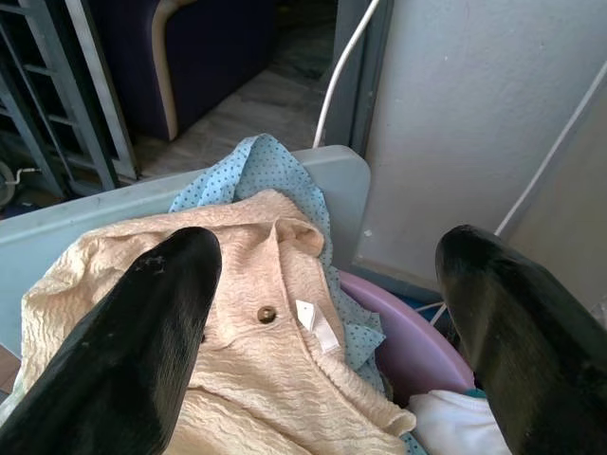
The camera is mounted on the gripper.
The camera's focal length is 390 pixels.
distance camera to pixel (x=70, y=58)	92 cm
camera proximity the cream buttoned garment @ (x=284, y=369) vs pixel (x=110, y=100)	The cream buttoned garment @ (x=284, y=369)
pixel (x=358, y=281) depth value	34 cm
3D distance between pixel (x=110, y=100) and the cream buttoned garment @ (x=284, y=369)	110 cm
